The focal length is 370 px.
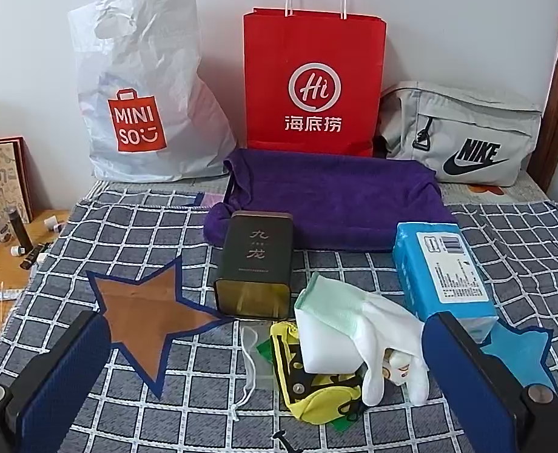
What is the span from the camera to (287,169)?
25.46 inches

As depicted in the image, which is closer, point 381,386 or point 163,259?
point 381,386

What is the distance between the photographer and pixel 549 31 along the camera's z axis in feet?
1.975

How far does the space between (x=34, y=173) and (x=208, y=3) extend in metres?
0.599

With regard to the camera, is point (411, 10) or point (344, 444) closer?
point (344, 444)

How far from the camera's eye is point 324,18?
513 millimetres

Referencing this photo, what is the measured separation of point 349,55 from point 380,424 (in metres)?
0.519

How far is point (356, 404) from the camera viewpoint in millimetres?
315

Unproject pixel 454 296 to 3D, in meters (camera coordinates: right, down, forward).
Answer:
(0.191, 0.077, 0.370)

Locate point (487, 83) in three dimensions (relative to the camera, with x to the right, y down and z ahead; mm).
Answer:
(465, -309, 690)

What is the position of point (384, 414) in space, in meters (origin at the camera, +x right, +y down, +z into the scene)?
(0.103, 0.184, 0.322)

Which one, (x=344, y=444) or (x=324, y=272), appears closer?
(x=344, y=444)

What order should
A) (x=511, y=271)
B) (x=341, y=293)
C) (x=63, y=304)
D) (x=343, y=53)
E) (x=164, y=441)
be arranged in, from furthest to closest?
(x=343, y=53), (x=511, y=271), (x=63, y=304), (x=341, y=293), (x=164, y=441)

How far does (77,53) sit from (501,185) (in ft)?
2.707

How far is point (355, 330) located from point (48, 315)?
1.137 ft

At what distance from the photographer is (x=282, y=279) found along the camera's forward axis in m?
0.381

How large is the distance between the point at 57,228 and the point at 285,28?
0.670 meters

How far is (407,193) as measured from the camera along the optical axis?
613mm

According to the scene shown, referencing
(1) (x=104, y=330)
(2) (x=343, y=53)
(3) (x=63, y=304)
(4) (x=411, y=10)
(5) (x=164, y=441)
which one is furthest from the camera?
(4) (x=411, y=10)

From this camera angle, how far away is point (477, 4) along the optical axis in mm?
585

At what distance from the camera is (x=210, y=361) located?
0.363 meters

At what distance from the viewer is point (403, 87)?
1.999 feet

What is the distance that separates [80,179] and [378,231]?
2.303 feet
